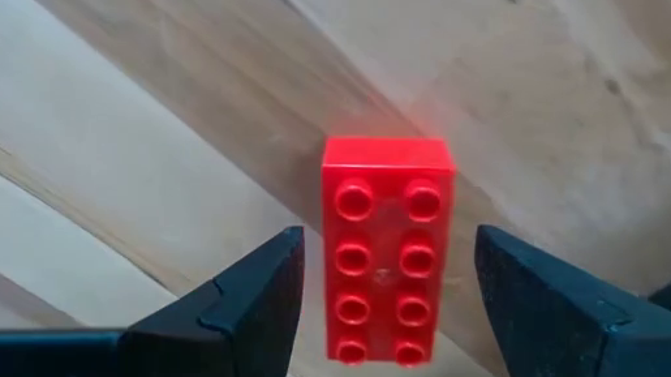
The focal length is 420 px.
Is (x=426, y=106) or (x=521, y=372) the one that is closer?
(x=521, y=372)

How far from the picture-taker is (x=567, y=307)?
0.066 meters

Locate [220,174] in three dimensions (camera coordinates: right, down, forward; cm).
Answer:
(-3.4, -0.4, 12.6)

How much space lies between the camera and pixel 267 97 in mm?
115

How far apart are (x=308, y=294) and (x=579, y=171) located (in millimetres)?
93

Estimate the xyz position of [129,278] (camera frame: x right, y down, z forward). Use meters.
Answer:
(-0.071, 0.031, 0.149)

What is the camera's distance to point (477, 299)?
0.143 metres

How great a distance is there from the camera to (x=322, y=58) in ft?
0.359

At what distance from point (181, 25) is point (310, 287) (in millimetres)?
89

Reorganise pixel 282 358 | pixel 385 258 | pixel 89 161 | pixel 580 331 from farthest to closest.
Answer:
1. pixel 89 161
2. pixel 385 258
3. pixel 282 358
4. pixel 580 331

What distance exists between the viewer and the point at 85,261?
0.147 meters

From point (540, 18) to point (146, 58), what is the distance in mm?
102

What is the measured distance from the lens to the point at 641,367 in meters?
0.051

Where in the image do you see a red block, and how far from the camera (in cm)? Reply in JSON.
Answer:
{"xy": [385, 266], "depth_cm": 10.9}

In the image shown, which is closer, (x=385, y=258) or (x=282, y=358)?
(x=282, y=358)

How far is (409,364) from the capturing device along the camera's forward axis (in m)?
0.121

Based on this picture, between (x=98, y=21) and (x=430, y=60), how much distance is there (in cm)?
8.7

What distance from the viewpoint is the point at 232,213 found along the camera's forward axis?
0.133m
